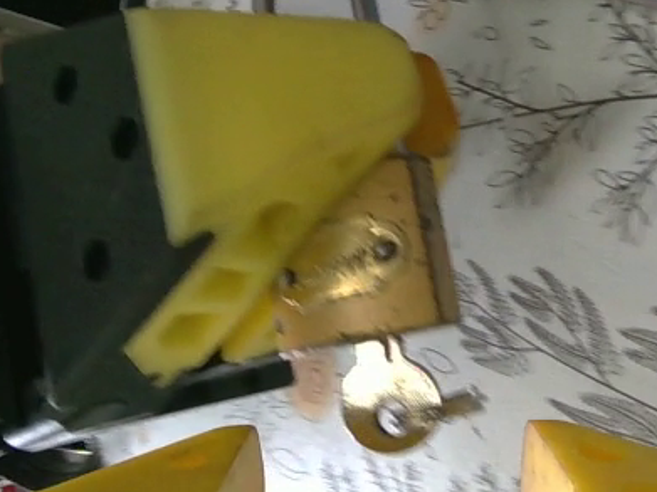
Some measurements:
The camera sees the key located at column 388, row 398 at a depth of ten centimetres.
Between the spot at column 271, row 422 and the spot at column 588, row 455, the greater distance from the camera belongs to the spot at column 271, row 422.
The picture puts the padlock located at column 363, row 264 at a depth of ten centimetres.
Of the spot at column 461, row 420 and the spot at column 301, row 460, the camera is farther from the spot at column 301, row 460.
The 3D distance between the spot at column 639, row 37 and the key located at column 388, row 398 comes to eight centimetres.
Measured in 3D, the distance from the spot at column 301, row 460 to the spot at column 588, row 455 is fourteen centimetres.
The segment joining the spot at column 39, row 417 and the padlock located at column 363, row 264 has a length of six centimetres.
